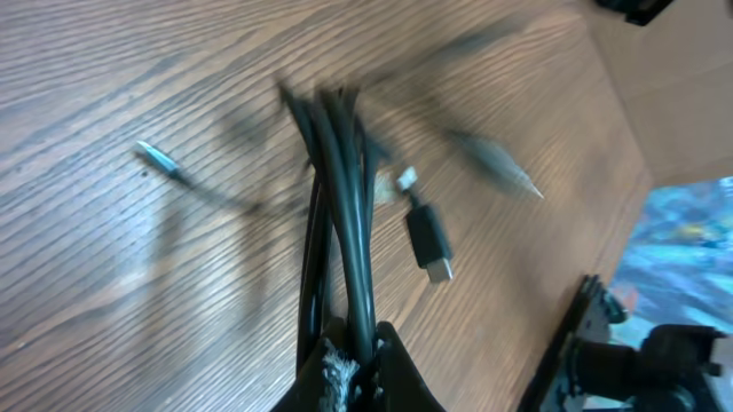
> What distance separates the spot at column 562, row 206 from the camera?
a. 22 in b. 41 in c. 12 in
a
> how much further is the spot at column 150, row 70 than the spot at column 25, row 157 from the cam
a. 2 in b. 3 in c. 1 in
a
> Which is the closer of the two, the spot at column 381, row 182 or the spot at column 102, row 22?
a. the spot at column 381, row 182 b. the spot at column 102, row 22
b
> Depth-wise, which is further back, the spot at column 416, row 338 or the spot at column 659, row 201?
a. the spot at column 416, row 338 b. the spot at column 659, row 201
b
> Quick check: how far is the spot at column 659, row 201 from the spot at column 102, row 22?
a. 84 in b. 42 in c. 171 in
b
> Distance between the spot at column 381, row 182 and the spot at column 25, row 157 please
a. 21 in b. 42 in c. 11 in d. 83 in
c
